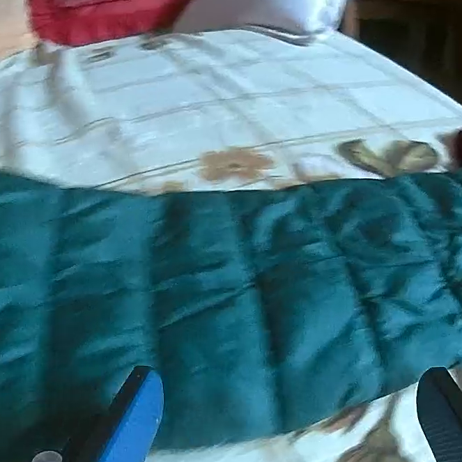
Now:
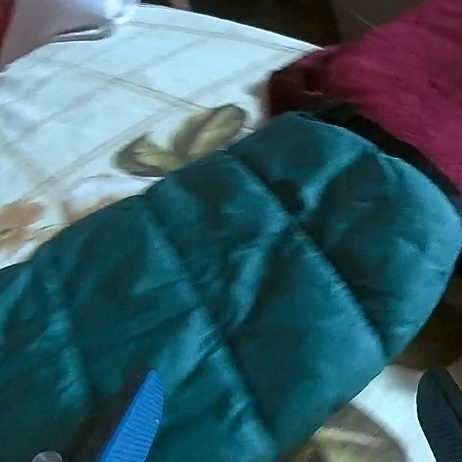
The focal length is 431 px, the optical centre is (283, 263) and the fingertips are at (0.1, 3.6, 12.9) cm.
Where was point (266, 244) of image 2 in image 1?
out of view
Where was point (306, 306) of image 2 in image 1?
out of view
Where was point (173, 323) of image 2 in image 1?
[418, 265]
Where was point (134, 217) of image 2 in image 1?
[388, 194]
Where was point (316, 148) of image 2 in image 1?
out of view
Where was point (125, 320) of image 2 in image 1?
[386, 253]
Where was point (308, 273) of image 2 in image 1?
out of view
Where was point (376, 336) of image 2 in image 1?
out of view
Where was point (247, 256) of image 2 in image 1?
out of view
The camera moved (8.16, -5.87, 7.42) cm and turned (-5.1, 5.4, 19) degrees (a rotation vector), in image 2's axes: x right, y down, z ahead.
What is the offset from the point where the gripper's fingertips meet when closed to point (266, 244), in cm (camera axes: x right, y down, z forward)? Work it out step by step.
In image 1: out of view, so can't triangulate
Depth ≈ 15.7 cm
Right of the camera = (x - centre x) * depth / focal length = (266 - 283) * 15.7 / 431 = -0.6 cm
Down from the camera = (y - centre y) * depth / focal length = (244 - 263) * 15.7 / 431 = -0.7 cm
Offset = (right, down, depth) - fingertips = (-0.6, -0.7, 15.7) - (0.1, 3.6, 12.9) = (-0.7, -4.3, 2.8) cm
Would closing now pinch that exact spot? no
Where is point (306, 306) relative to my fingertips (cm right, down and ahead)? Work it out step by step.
In image 1: out of view, so can't triangulate
Depth ≈ 14.0 cm
Right of the camera = (x - centre x) * depth / focal length = (306 - 283) * 14.0 / 431 = 0.7 cm
Down from the camera = (y - centre y) * depth / focal length = (306 - 263) * 14.0 / 431 = 1.4 cm
Offset = (right, down, depth) - fingertips = (0.7, 1.4, 14.0) - (0.1, 3.6, 12.9) = (0.6, -2.2, 1.1) cm
Would closing now pinch that exact spot? no
